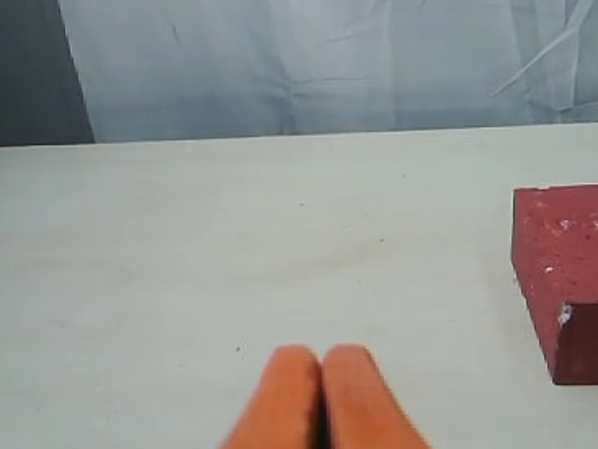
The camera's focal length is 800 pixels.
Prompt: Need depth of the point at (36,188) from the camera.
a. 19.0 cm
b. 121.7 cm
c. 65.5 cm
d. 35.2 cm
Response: c

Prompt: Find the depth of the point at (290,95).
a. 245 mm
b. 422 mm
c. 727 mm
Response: c

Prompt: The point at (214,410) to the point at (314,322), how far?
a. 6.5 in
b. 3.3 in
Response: b

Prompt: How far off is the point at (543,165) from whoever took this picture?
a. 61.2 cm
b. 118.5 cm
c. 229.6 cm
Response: a

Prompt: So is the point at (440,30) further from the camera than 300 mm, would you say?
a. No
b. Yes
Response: b

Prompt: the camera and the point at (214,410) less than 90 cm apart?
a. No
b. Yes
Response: b

